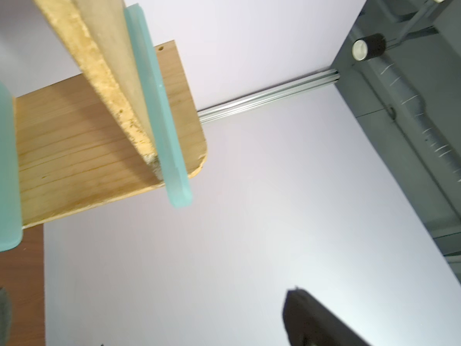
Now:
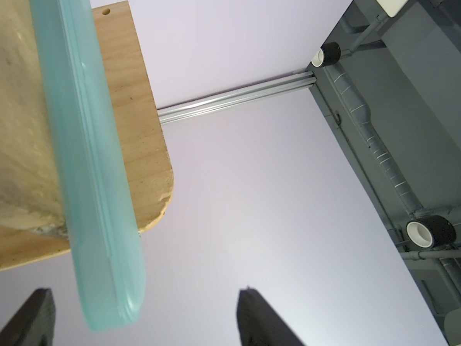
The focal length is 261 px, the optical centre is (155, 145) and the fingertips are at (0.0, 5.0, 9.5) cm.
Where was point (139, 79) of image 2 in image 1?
[184, 89]
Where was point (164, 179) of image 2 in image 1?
[201, 146]
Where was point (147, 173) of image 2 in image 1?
[191, 143]
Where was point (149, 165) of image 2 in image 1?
[192, 139]
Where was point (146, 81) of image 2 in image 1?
[188, 90]
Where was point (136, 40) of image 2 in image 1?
[180, 65]
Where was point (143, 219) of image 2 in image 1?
[190, 169]
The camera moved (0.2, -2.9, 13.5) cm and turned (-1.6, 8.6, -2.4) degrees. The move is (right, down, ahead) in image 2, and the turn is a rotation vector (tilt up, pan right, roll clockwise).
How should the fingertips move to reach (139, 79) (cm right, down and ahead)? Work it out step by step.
Match in image 1: (184, 89)
Lens distortion: small
With the camera's turn undone = (184, 89) rotated by (1.6, -8.6, 2.4) degrees = (147, 82)
Shift in x = 147 − 139 = 8 px, too small to triangulate
Depth by eye ≈ 21.3 cm
Right of the camera ≈ -1.3 cm
Down from the camera ≈ -5.1 cm
Offset = (right, down, depth) − fingertips = (-1.3, -5.1, 21.3) − (0.0, 5.0, 9.5) = (-1.3, -10.1, 11.8) cm
Would the fingertips close on that exact spot? no
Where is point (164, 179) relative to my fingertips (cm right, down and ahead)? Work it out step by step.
Match in image 1: (201, 146)
Lens distortion: small
With the camera's turn undone = (201, 146) rotated by (1.6, -8.6, 2.4) degrees = (161, 140)
Shift in y = 140 − 179 = -39 px
Pixels from centre = 140 − 145 = -5 px
Depth = (focal length × move down − pixels from centre × move ahead) ÷ shift = (261 × (-2.9) − (-5) × 13.5) ÷ (-39) = (-756.9 − (-67.5)) ÷ (-39) = -689.4 ÷ (-39) = 17.7 cm
Right of the camera ≈ 0.7 cm
Down from the camera ≈ 2.1 cm
Offset = (right, down, depth) − fingertips = (0.7, 2.1, 17.7) − (0.0, 5.0, 9.5) = (0.7, -2.9, 8.2) cm
Would the fingertips close on that exact spot? no
